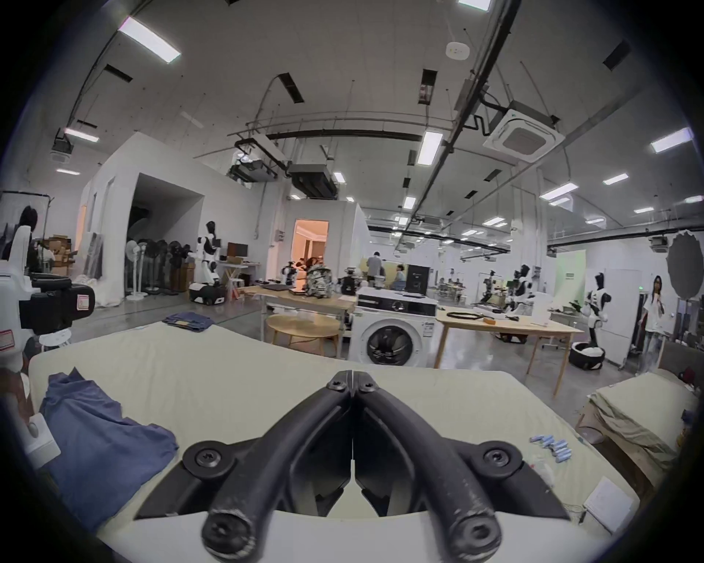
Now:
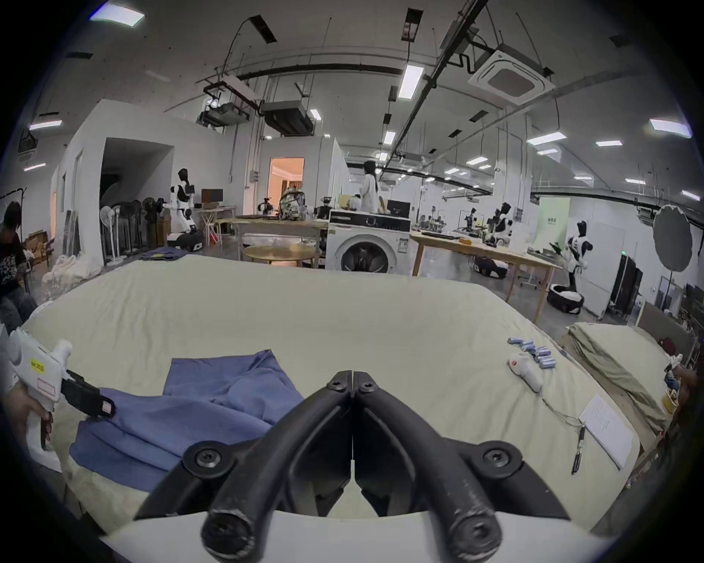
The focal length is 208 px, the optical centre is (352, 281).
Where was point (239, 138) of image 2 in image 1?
[266, 196]
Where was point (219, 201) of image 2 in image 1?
[244, 256]
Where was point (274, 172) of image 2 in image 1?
[298, 231]
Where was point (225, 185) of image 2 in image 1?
[250, 241]
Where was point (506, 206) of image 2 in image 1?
[525, 268]
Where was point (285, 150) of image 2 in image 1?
[310, 212]
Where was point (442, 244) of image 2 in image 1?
[467, 326]
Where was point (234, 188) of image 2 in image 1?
[259, 245]
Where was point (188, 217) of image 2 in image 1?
[213, 269]
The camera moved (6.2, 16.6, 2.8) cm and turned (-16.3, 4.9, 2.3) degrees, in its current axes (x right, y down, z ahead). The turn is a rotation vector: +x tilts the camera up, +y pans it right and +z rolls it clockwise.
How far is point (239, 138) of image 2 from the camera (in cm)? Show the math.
Same point in image 1: (266, 196)
Lens distortion: too large to triangulate
Depth ≈ 458.8 cm
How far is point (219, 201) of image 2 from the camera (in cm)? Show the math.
Same point in image 1: (244, 256)
Lens distortion: too large to triangulate
Depth ≈ 465.0 cm
